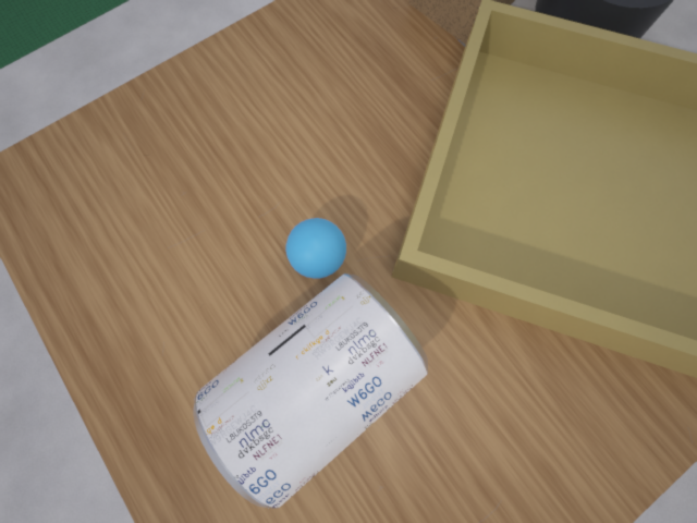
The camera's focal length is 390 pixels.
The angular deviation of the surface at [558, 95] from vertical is 90 deg.
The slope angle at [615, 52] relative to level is 90 deg.
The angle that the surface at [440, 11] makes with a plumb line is 0 deg.
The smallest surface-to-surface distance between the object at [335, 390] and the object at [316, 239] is 11 mm.
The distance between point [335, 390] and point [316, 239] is 94 mm.
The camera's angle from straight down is 16 deg.
